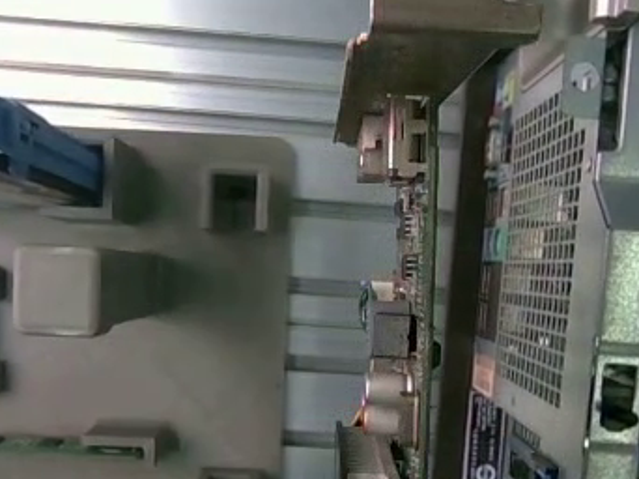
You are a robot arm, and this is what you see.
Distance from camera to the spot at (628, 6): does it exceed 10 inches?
no
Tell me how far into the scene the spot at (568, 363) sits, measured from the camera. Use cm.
23.1 centimeters
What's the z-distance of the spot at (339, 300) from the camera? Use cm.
37.7 centimeters
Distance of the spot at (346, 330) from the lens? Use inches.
14.8 inches
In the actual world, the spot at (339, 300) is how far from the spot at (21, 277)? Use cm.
17.9 centimeters
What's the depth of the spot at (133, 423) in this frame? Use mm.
369 millimeters
